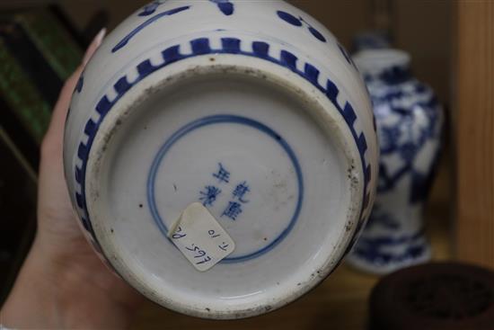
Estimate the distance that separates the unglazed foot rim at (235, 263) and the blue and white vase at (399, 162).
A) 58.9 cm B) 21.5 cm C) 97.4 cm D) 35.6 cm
B
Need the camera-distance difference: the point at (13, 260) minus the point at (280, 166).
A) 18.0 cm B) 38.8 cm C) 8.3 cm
A
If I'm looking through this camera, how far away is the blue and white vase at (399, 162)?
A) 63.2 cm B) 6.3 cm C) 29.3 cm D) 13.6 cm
A
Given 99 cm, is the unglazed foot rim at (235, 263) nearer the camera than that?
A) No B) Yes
B
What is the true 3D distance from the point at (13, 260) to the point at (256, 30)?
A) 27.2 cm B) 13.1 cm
A
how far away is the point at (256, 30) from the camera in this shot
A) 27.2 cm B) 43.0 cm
B
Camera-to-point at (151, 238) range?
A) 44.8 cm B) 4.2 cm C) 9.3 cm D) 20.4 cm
A
